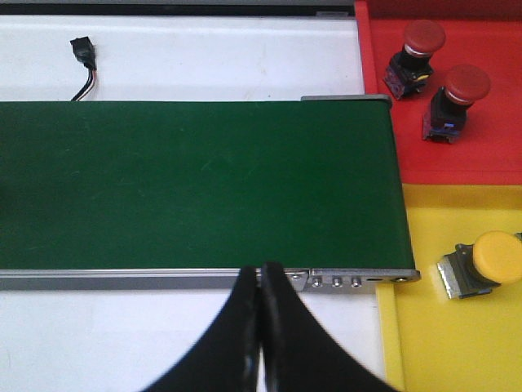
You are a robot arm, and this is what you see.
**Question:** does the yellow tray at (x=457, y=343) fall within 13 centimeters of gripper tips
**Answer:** no

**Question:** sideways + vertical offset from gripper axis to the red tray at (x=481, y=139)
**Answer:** right by 22.1 centimeters, down by 2.8 centimeters

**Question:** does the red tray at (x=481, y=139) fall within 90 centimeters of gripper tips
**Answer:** yes

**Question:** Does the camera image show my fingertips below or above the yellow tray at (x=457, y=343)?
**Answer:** above

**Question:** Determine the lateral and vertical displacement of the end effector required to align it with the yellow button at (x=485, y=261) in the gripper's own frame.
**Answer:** right by 15.5 centimeters, down by 7.8 centimeters

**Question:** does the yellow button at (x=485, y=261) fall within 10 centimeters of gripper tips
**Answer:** no

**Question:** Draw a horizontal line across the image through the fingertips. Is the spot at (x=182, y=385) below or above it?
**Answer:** below

